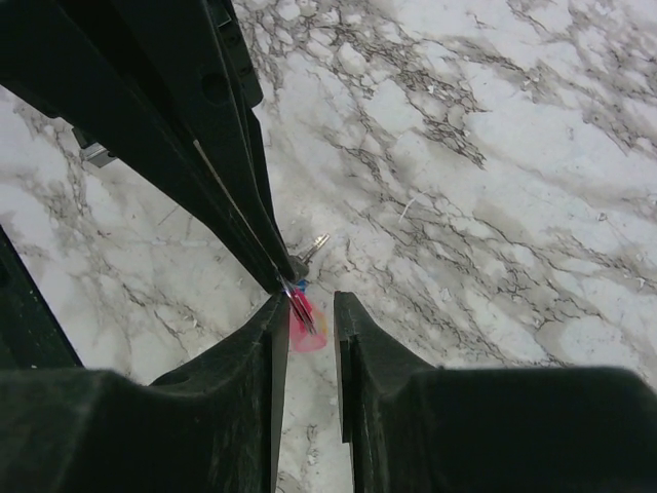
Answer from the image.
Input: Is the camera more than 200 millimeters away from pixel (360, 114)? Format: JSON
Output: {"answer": true}
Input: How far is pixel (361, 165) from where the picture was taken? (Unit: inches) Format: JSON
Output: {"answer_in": 14.3}
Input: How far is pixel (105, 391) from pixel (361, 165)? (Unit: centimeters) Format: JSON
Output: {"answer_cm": 34.6}
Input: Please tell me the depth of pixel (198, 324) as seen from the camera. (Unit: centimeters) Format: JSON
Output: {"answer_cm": 34.4}
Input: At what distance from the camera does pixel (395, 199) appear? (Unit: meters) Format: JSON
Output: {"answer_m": 0.353}
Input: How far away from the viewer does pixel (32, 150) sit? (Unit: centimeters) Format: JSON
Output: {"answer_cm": 40.8}
